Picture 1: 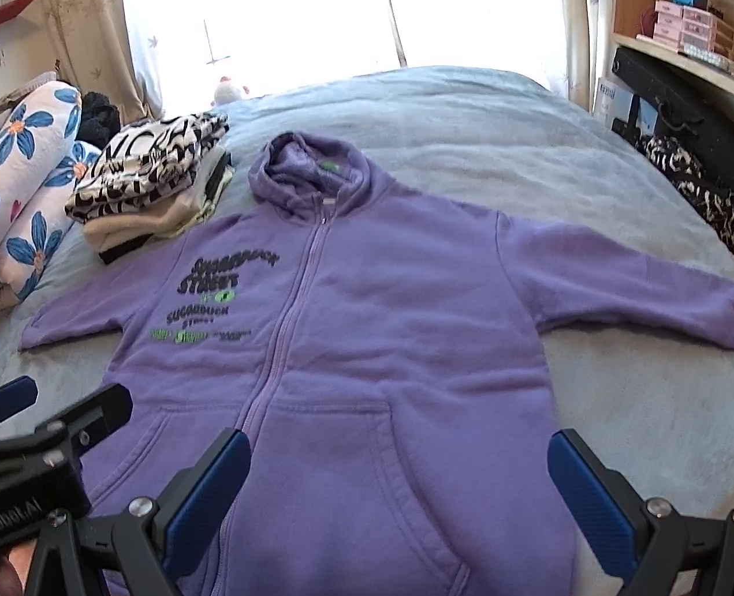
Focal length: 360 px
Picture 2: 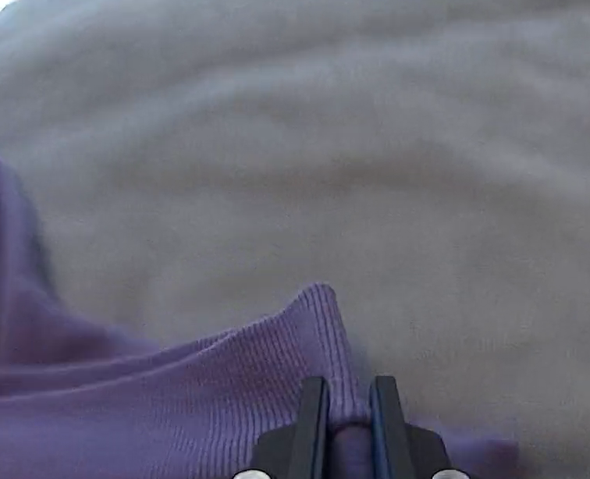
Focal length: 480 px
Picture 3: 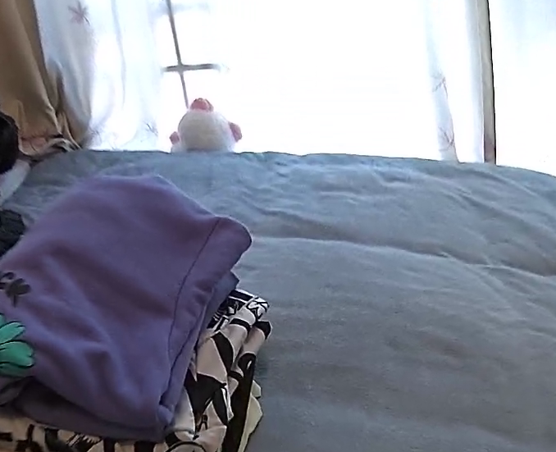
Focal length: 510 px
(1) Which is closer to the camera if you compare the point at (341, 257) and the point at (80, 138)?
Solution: the point at (341, 257)
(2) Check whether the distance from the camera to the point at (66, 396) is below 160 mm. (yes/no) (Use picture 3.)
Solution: no
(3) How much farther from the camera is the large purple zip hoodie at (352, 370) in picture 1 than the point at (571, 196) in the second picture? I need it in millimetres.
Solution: 114 mm
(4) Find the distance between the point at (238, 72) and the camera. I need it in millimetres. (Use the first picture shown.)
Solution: 1213 mm
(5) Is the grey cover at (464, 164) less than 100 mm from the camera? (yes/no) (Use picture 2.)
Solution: no
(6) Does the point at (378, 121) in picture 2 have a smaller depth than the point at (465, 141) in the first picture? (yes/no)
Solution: yes
